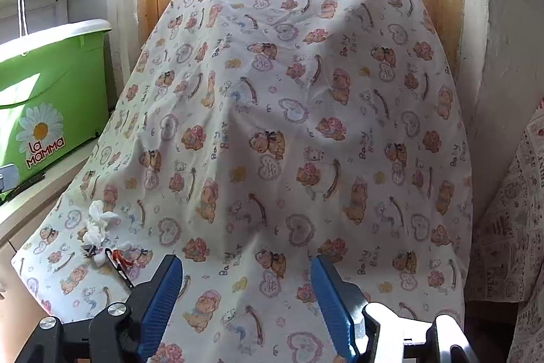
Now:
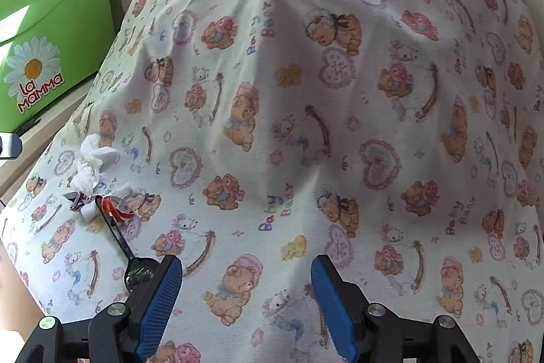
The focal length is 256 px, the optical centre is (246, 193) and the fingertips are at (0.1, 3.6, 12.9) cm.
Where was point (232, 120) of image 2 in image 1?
[201, 202]
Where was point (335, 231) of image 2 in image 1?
[267, 274]
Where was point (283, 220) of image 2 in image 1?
[234, 268]
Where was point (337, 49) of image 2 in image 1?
[269, 155]
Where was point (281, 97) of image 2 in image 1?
[233, 189]
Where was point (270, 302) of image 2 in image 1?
[224, 316]
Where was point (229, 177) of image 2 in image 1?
[199, 240]
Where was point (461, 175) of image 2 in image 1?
[363, 233]
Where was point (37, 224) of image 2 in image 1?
[54, 265]
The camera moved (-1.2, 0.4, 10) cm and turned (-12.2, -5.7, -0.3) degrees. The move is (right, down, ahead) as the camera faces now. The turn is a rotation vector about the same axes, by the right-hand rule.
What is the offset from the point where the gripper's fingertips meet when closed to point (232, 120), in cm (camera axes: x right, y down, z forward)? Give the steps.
In image 1: (201, 202)
Lens distortion: too large to triangulate
Depth ≈ 18.3 cm
Right of the camera ≈ -1.0 cm
Down from the camera ≈ -5.4 cm
From the fingertips = (right, down, depth) - fingertips = (-1.0, -5.4, 18.3) - (0.1, 3.6, 12.9) = (-1.1, -9.0, 5.4) cm
Between the fingers? no
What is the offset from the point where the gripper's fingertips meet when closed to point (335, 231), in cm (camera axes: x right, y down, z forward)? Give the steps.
In image 1: (267, 274)
Lens distortion: too large to triangulate
Depth ≈ 15.9 cm
Right of the camera ≈ 5.8 cm
Down from the camera ≈ 2.5 cm
From the fingertips = (right, down, depth) - fingertips = (5.8, 2.5, 15.9) - (0.1, 3.6, 12.9) = (5.7, -1.1, 3.0) cm
Between the fingers? no
